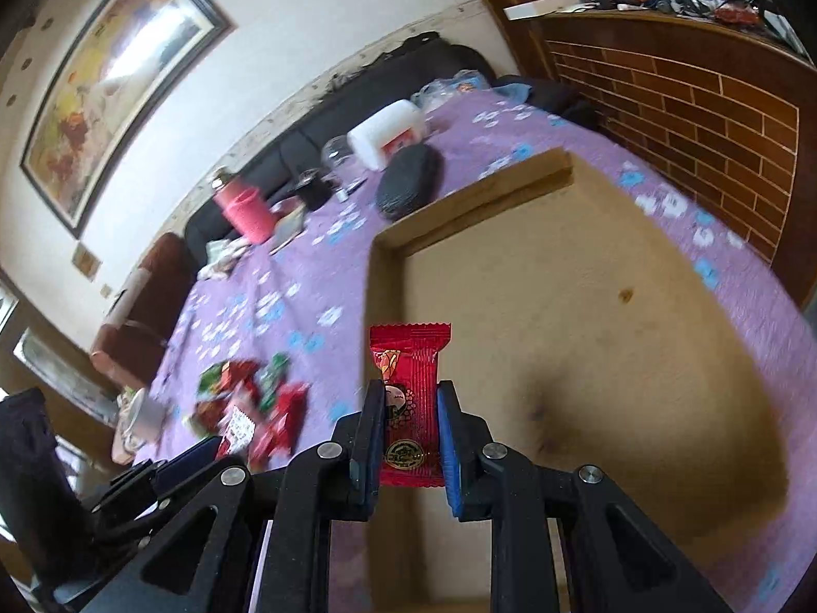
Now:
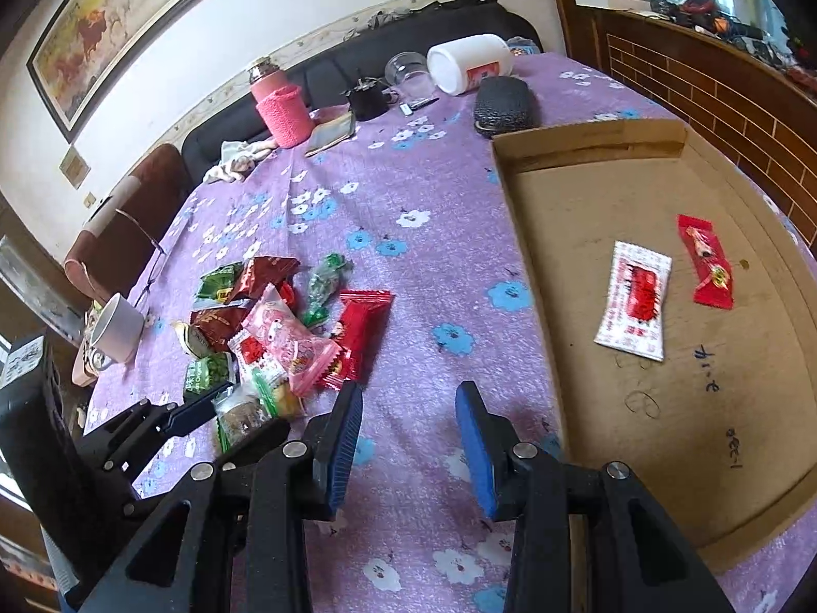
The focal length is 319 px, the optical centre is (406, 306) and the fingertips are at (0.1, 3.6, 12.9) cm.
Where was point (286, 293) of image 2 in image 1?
[250, 387]
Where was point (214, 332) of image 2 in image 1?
[209, 418]
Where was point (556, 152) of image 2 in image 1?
[437, 228]
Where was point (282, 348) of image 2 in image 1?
[243, 430]
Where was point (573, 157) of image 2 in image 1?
[457, 225]
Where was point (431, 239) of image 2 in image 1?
[340, 333]
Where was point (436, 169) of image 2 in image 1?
[352, 262]
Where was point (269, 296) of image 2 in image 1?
[238, 391]
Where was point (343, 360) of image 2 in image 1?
[278, 436]
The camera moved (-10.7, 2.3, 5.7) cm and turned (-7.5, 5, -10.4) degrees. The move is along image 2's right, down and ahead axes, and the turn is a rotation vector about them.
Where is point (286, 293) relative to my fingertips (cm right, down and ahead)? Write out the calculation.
Same point in image 1: (250, 387)
Lens distortion: too large to triangulate
Depth by eye ≈ 23.9 cm
Right of the camera ≈ -9.5 cm
Down from the camera ≈ -1.0 cm
From the fingertips = (right, down, depth) − fingertips = (-9.5, -1.0, 23.9) − (0.1, 3.6, 12.9) = (-9.6, -4.6, 11.0) cm
Between the fingers? no
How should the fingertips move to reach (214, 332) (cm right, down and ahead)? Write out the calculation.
Same point in image 1: (209, 418)
Lens distortion: too large to triangulate
Depth by eye ≈ 23.2 cm
Right of the camera ≈ -16.1 cm
Down from the camera ≈ 2.2 cm
From the fingertips = (right, down, depth) − fingertips = (-16.1, 2.2, 23.2) − (0.1, 3.6, 12.9) = (-16.2, -1.4, 10.3) cm
Between the fingers? no
